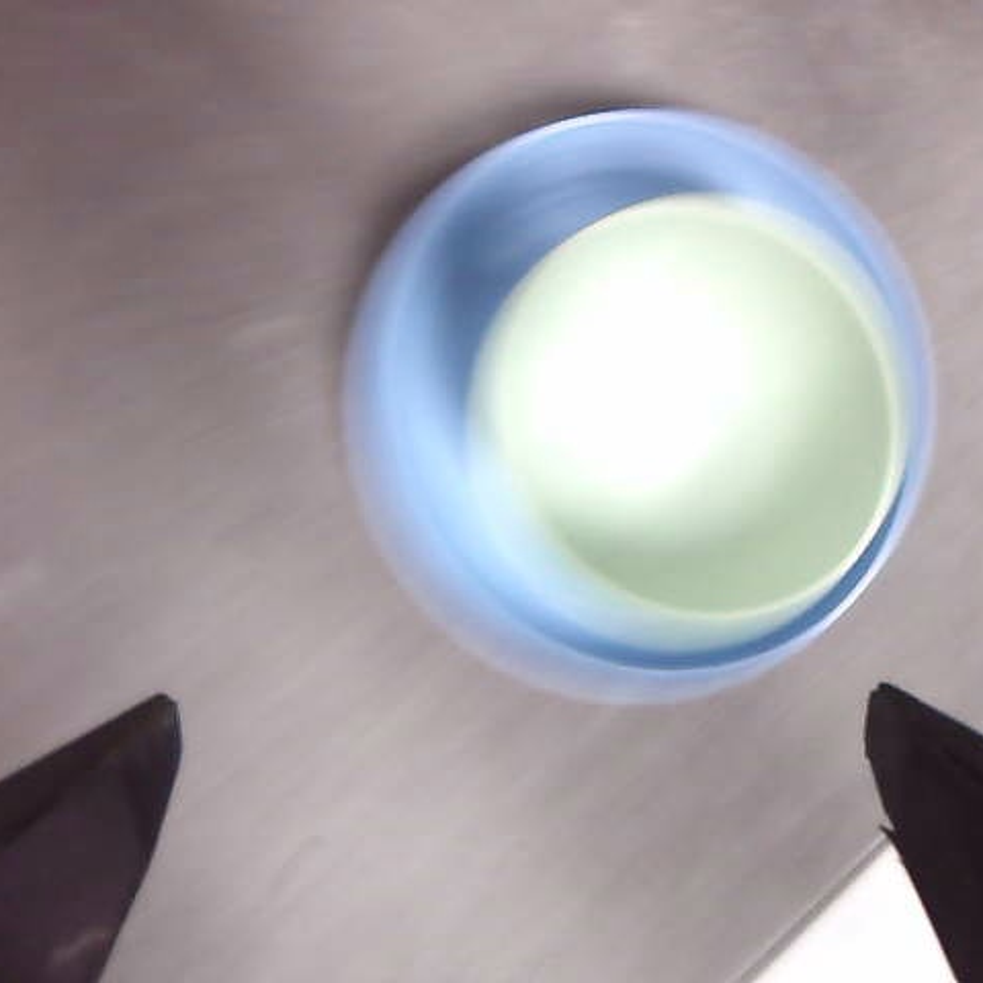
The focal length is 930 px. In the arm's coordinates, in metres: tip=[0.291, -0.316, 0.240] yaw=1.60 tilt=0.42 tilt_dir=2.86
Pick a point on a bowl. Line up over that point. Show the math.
Bowl: pixel (687, 410)
Spot straight below the gripper: (452, 599)
Gap right in the image ≈ 0.089 m
Gap up in the image ≈ 0.069 m
Image right, in the arm's axes = (cos(yaw), sin(yaw)) = (cos(1.60), sin(1.60)) = (-0.029, 1.000)
Image up, in the arm's axes = (-sin(yaw), cos(yaw)) = (-1.000, -0.029)
Move = gap right * image right + gap up * image up = 0.089 * (-0.029, 1.000) + 0.069 * (-1.000, -0.029) = (-0.072, 0.087) m
Goal = tip + move = (0.291, -0.316) + (-0.072, 0.087) = (0.219, -0.229) m
Distance to move = sqrt((-0.072)^2 + 0.087^2) = 0.113 m
Lined up before moving (within 0.02 m)? 0.113 >= 0.02, so no
